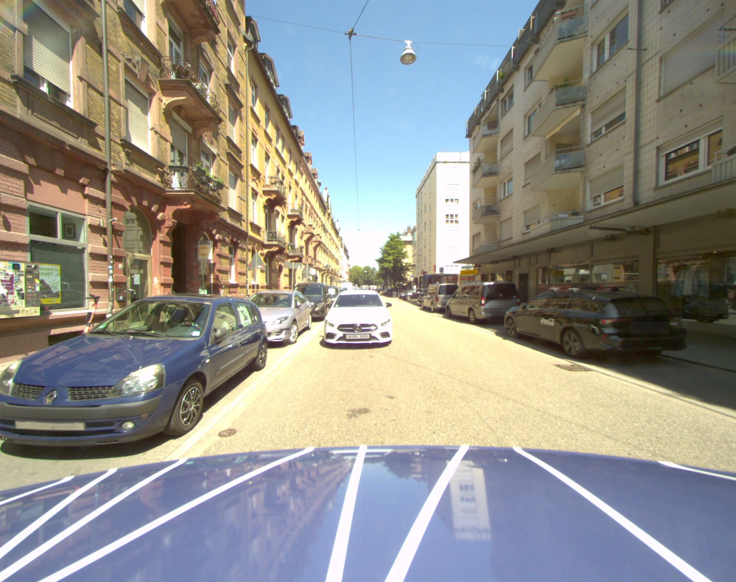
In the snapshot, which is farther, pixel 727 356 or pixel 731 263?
pixel 731 263

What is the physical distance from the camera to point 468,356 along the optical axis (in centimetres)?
733

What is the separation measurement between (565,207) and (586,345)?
1148cm

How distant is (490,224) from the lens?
22.9m

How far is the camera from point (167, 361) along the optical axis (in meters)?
3.15

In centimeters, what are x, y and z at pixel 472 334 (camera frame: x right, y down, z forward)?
(385, 159, 1112)

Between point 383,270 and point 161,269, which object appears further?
point 383,270

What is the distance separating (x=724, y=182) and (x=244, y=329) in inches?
438

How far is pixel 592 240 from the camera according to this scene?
12.5 metres

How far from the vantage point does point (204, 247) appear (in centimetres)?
1129

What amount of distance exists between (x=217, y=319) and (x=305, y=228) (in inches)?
1209

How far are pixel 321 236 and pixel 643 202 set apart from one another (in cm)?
4100

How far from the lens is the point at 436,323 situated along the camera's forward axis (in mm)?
14236

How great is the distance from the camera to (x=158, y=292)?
373 inches

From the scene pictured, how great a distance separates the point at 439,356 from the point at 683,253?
8.54 meters

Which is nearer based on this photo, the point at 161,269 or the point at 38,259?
the point at 38,259

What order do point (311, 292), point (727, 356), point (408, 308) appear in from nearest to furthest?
point (727, 356)
point (311, 292)
point (408, 308)

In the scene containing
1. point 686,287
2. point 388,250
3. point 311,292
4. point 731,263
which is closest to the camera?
point 731,263

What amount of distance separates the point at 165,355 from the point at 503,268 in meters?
21.2

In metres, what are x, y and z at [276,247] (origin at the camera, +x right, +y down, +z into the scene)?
(-6.09, -2.86, 19.74)

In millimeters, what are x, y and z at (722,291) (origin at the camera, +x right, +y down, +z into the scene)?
(9881, 18, 8522)

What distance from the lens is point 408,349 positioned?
8.03 metres

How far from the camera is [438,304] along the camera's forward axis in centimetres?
1827
